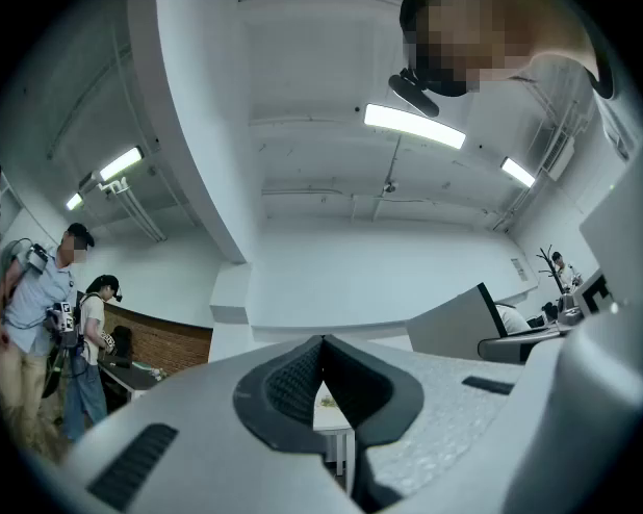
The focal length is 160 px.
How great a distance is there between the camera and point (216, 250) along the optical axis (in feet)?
7.023

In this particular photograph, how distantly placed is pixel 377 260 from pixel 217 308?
2.003 meters

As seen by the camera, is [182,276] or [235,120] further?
[182,276]

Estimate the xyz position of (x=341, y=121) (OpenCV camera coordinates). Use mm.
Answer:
(245, -1590, 1489)

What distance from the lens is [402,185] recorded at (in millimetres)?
2298

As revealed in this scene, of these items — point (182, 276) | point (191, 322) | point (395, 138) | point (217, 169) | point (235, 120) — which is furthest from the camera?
point (182, 276)

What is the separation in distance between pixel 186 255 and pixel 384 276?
9.791 ft

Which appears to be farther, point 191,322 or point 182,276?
point 182,276

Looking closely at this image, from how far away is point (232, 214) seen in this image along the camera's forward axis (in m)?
1.359

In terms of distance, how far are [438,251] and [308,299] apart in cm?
213.9

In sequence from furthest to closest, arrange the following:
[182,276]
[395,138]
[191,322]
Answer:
[182,276]
[395,138]
[191,322]

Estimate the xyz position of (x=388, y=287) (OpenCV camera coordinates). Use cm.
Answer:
(81.5, 37.3, 180.5)

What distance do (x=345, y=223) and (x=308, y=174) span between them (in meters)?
0.952

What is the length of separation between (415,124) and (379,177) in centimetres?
105.1

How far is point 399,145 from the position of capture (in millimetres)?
1553

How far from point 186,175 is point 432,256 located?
2980 millimetres

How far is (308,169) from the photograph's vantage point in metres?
2.105

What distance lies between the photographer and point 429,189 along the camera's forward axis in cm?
231.9

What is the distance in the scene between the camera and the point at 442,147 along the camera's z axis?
1703 mm

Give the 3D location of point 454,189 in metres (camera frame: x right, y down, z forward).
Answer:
(2.454, -1.239, 2.272)

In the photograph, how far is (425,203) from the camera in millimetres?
2264

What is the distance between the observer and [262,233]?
2.296 m

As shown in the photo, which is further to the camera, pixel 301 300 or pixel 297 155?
pixel 297 155
